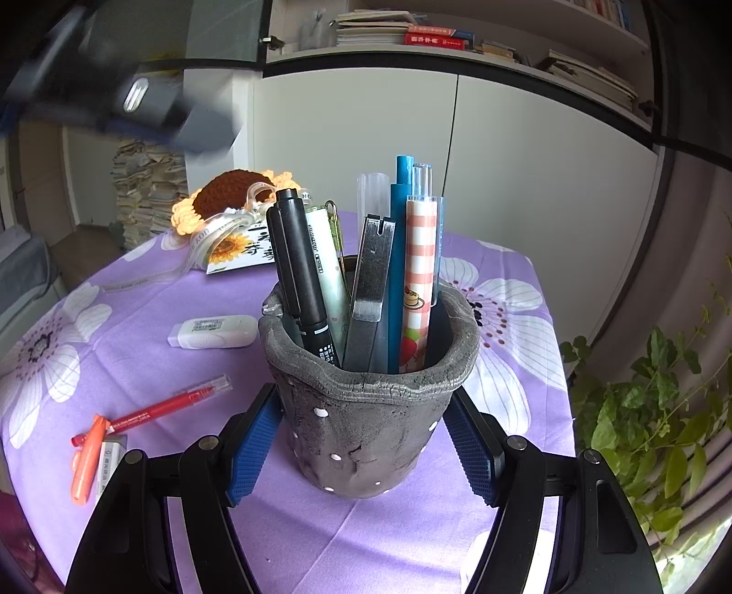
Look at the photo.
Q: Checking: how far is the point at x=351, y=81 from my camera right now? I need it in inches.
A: 18.8 inches
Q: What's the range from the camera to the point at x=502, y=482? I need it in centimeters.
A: 6.2 centimeters
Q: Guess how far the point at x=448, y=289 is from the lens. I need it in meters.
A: 0.103 meters
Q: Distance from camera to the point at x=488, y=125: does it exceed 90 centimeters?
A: nope
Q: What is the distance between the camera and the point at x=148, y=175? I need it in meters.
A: 0.866 meters
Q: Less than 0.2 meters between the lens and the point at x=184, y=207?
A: nope
